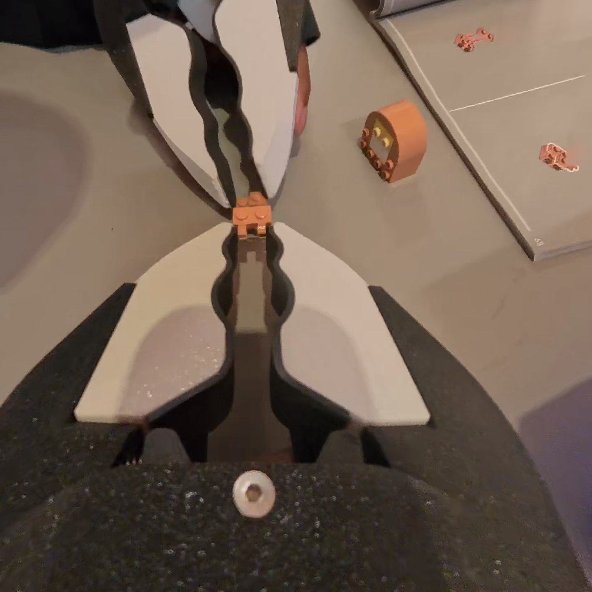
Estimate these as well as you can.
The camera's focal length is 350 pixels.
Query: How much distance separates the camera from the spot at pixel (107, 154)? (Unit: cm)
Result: About 19.7 cm
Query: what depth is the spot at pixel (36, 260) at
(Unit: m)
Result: About 0.175 m
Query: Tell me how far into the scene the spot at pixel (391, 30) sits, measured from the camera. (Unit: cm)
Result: About 21.9 cm
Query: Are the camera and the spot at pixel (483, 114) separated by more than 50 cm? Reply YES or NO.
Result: NO
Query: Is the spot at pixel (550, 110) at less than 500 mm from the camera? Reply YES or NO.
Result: YES
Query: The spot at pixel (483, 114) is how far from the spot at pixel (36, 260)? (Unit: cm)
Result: About 26.3 cm
